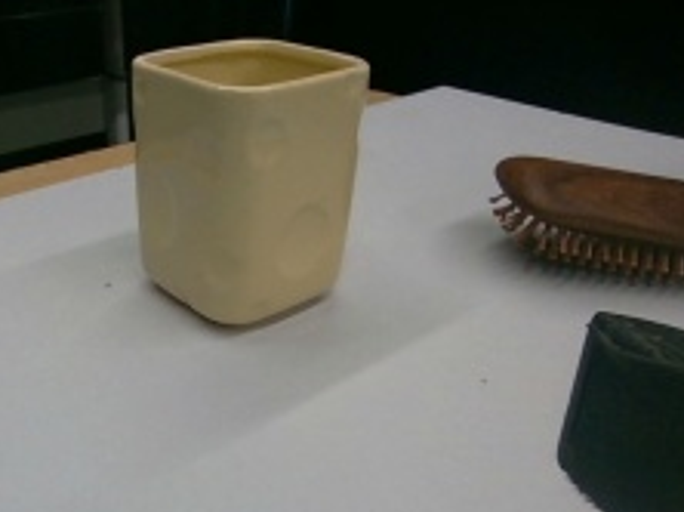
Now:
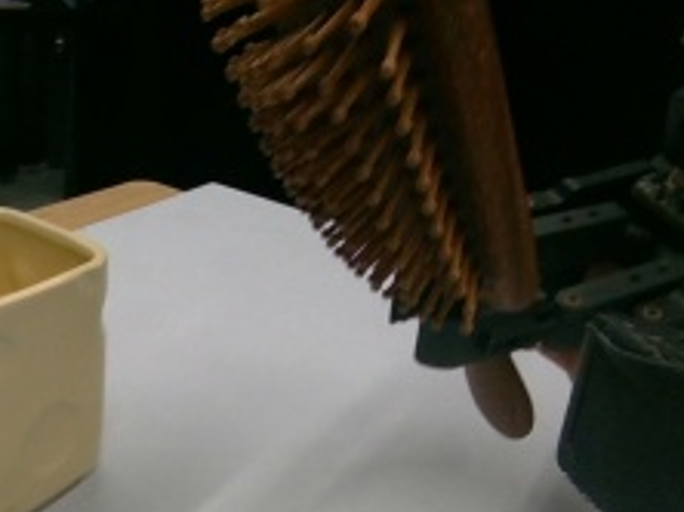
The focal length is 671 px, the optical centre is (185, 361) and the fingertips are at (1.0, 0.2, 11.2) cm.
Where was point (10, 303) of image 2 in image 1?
[286, 88]
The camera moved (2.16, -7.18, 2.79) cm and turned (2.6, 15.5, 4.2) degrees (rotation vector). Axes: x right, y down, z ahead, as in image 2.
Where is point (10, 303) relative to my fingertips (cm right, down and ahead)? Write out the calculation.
In image 1: (286, 88)
Lens distortion: small
Without the rotation = (286, 88) rotated by (-2.6, -15.5, -4.2) degrees = (84, 123)
Parallax in y = 123 − 303 = -180 px
Pixels from centre = 123 − 361 = -238 px
Depth = (focal length × move down − pixels from centre × move ahead) ÷ parallax = (671 × (-7.18) − (-238) × 2.79) ÷ (-180) = (-4817.78 − (-664.02)) ÷ (-180) = -4153.76 ÷ (-180) = 23.1 cm
Right of the camera = (x − centre x) × depth ÷ focal length = (10 − 185) × 23.1 ÷ 671 = -6.0 cm
Down from the camera = (y − centre y) × depth ÷ focal length = (303 − 361) × 23.1 ÷ 671 = -2.0 cm
From the fingertips = (right, down, depth) − fingertips = (-6.0, -2.0, 23.1) − (1.0, 0.2, 11.2) = (-7.0, -2.2, 11.9) cm
Between the fingers? no
